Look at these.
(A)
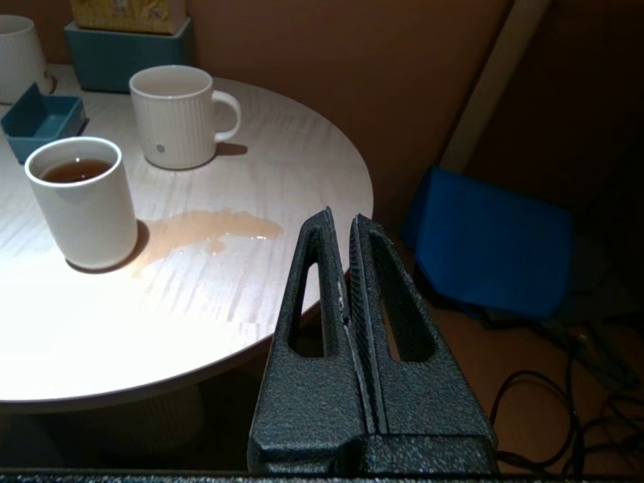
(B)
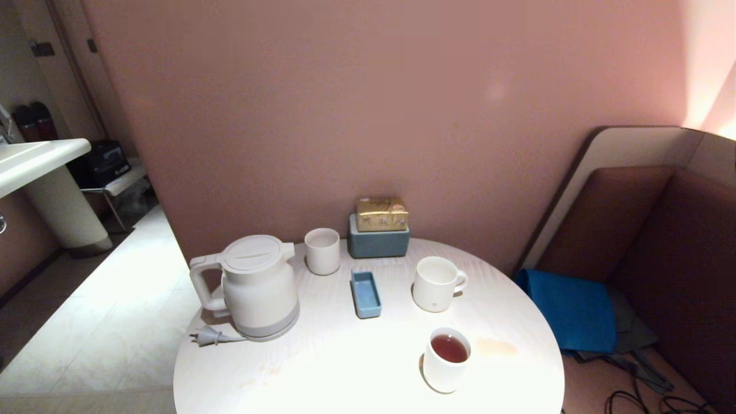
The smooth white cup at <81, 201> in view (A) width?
0.069 m
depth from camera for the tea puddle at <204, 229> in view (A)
0.449 m
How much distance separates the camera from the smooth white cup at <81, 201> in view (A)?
0.335 m
